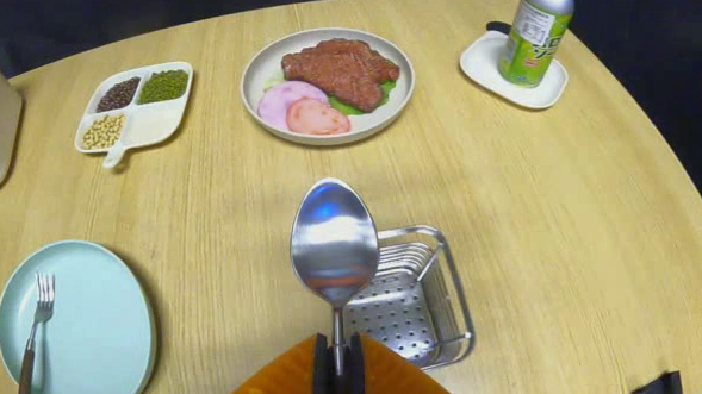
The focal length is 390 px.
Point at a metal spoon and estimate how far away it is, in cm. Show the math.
Position in the image: (334, 243)
Edge pixels: (292, 262), (365, 286)
Size in pixels = √((365 − 292)² + (286 − 262)²) = 77 px
Actual size ≈ 3.3 cm
Distance from the camera = focal length × actual size / size in pixels = 390 × 3.3 / 77 = 16.7 cm
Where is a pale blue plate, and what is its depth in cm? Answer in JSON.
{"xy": [92, 329], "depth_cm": 30.2}
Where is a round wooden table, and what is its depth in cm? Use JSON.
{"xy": [581, 213], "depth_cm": 35.2}
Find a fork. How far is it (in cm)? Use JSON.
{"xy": [33, 341], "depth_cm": 28.4}
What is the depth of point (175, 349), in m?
0.301
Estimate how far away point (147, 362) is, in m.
0.273
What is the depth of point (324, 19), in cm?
58.6
